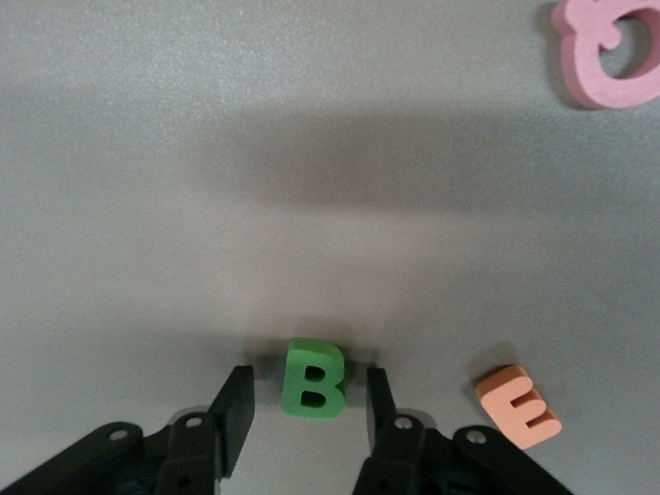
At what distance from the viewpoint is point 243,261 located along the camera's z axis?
144 mm

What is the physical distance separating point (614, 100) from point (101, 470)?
0.556 ft

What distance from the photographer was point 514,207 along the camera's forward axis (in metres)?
0.134

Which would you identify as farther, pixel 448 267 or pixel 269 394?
pixel 269 394

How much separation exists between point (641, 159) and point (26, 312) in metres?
0.227

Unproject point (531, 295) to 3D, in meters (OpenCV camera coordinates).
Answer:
(0.071, 0.016, 0.143)

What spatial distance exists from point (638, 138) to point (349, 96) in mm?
92

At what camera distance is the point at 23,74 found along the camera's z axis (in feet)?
0.416

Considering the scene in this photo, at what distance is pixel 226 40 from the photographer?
121mm

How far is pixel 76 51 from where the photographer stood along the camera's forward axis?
0.124 metres

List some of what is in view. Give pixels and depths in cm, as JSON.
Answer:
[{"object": "pink letter", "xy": [611, 51], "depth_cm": 11.7}]

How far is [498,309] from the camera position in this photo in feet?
0.478

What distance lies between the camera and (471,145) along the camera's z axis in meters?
0.128

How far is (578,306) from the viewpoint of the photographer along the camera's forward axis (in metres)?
0.144

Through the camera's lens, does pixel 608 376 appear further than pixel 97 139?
Yes

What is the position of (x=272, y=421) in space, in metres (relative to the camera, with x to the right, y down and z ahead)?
(-0.025, 0.071, 0.167)

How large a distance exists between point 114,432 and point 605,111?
171 mm

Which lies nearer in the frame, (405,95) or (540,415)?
(405,95)
